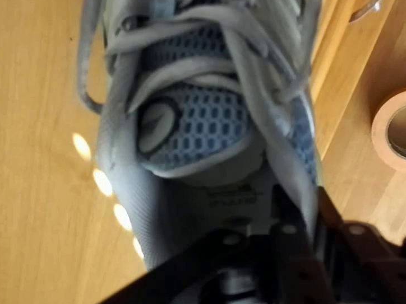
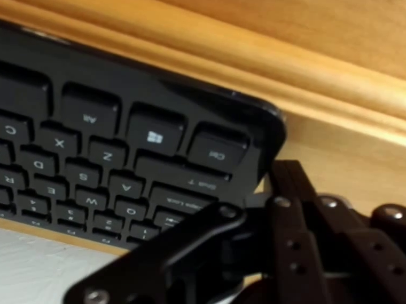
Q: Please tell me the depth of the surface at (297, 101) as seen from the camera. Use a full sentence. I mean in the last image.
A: The camera is separated from the surface at (297, 101) by 0.151 metres.
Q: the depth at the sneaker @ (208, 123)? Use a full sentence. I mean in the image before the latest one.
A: The depth at the sneaker @ (208, 123) is 0.139 metres.
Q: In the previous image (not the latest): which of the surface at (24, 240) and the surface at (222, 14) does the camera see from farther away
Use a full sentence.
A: Comparing the surface at (222, 14) and the surface at (24, 240), the more distant object is the surface at (24, 240).
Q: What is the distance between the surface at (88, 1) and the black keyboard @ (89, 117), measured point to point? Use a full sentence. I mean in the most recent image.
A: The 3D distance between the surface at (88, 1) and the black keyboard @ (89, 117) comes to 0.042 metres.
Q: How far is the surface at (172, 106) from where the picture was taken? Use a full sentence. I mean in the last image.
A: The distance from the camera to the surface at (172, 106) is 0.142 metres.
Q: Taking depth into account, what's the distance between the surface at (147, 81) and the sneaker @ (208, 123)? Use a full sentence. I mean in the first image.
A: Measured point to point, the surface at (147, 81) and the sneaker @ (208, 123) are 0.025 metres apart.
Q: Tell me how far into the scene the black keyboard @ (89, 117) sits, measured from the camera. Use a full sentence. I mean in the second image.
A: The distance between the lens and the black keyboard @ (89, 117) is 0.150 metres.
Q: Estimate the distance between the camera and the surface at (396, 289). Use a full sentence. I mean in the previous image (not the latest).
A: The range from the camera to the surface at (396, 289) is 0.089 metres.
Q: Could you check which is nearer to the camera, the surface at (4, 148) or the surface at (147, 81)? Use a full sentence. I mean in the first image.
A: In the comparison between the surface at (4, 148) and the surface at (147, 81), the closer to the camera is the surface at (147, 81).
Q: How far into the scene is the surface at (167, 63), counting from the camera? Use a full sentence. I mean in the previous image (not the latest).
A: The distance between the camera and the surface at (167, 63) comes out to 0.144 metres.
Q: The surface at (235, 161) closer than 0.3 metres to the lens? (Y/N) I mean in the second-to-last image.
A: Y
